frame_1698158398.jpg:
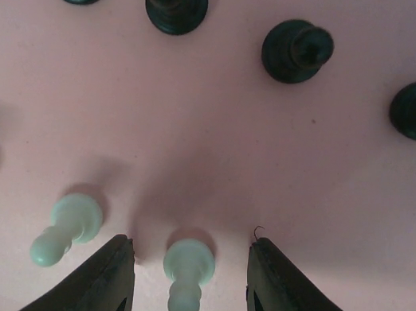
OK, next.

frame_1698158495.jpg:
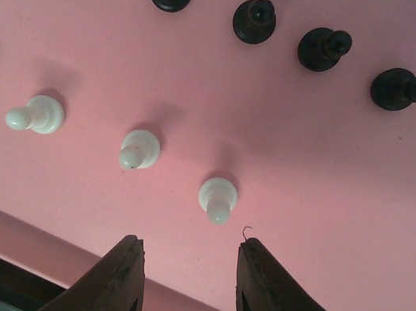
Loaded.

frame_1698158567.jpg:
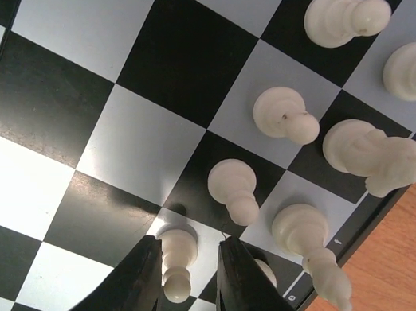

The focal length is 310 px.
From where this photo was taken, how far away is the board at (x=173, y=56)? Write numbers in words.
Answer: nine centimetres
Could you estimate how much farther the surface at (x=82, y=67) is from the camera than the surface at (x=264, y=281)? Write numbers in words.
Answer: two centimetres
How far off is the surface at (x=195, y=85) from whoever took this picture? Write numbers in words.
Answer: nine centimetres
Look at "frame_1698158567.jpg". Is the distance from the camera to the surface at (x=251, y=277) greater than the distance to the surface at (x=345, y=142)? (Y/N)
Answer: N
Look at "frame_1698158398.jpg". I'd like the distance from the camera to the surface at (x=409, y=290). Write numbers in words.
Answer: ten centimetres
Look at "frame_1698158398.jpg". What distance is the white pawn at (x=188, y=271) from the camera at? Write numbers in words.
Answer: nine centimetres
